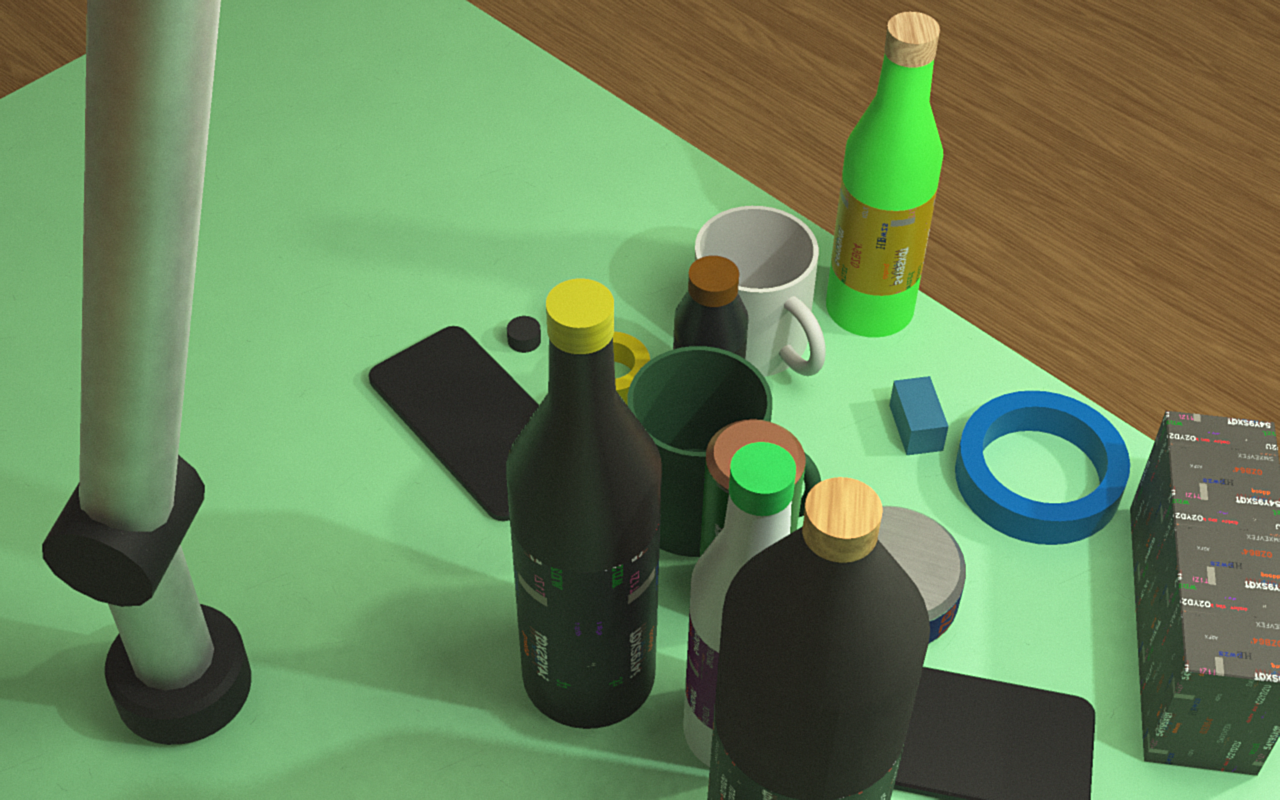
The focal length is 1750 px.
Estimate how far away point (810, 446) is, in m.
1.105
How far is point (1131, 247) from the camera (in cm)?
219.1
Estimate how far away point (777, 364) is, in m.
1.137
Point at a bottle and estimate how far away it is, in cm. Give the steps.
Location: (585, 526)
Edges: (509, 503), (660, 503)
Apparent size = 660 - 509 = 151 px
Real size ≈ 7.3 cm
Depth = focal length * real size / apparent size = 1750 * 7.3 / 151 = 84.6 cm
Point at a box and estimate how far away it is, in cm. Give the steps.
Location: (1209, 593)
Edges: (1205, 415), (1205, 768)
Apparent size = 768 - 415 = 353 px
Real size ≈ 19.7 cm
Depth = focal length * real size / apparent size = 1750 * 19.7 / 353 = 97.7 cm
